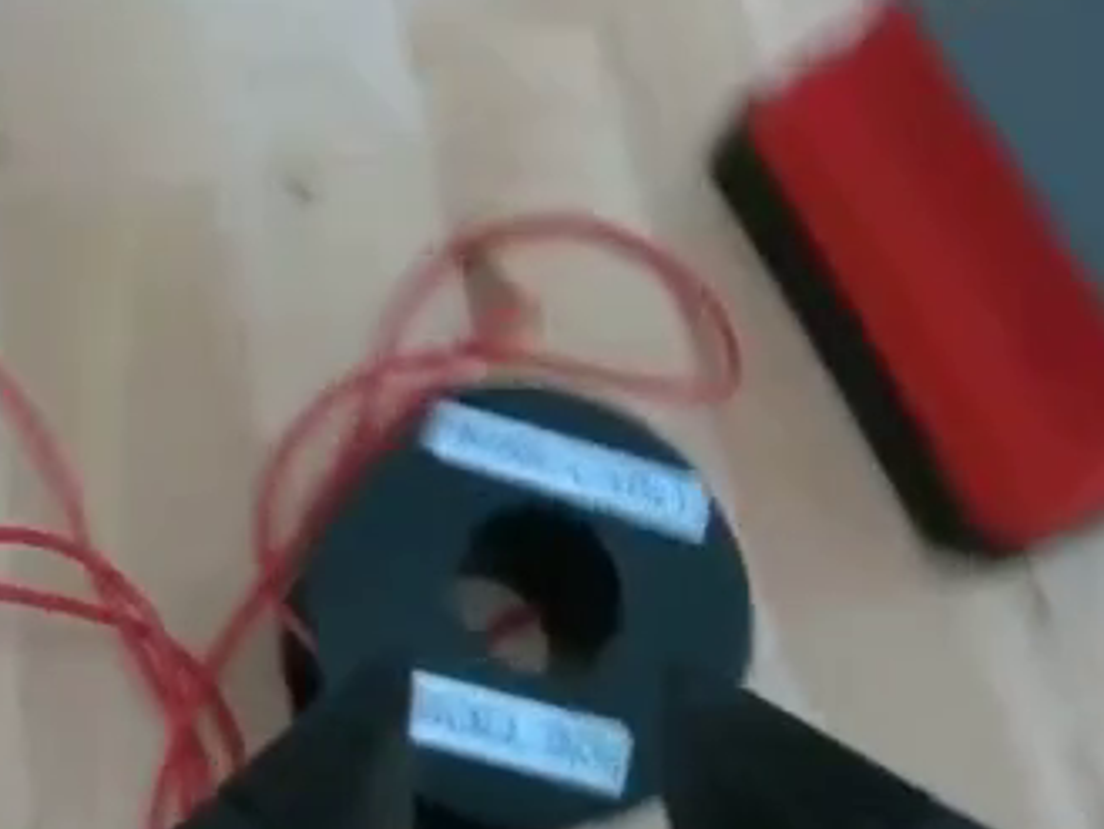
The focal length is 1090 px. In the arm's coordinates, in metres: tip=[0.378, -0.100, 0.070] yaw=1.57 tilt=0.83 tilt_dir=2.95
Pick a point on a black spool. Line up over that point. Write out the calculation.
Black spool: at (535, 495)
Spot straight below the gripper: (460, 779)
Gap right in the picture: about 0.011 m
Gap up in the picture: about 0.043 m
Picture right, in the arm's axes = (cos(yaw), sin(yaw)) = (cos(1.57), sin(1.57)) = (0.001, 1.000)
Picture up, in the arm's axes = (-sin(yaw), cos(yaw)) = (-1.000, 0.001)
Move = gap right * picture right + gap up * picture up = 0.011 * (0.001, 1.000) + 0.043 * (-1.000, 0.001) = (-0.043, 0.011) m
New position = tip + move = (0.378, -0.100) + (-0.043, 0.011) = (0.335, -0.089) m
Length of the move = sqrt((-0.043)^2 + 0.011^2) = 0.044 m
Already lined up (within 0.02 m)? 0.044 >= 0.02, so no
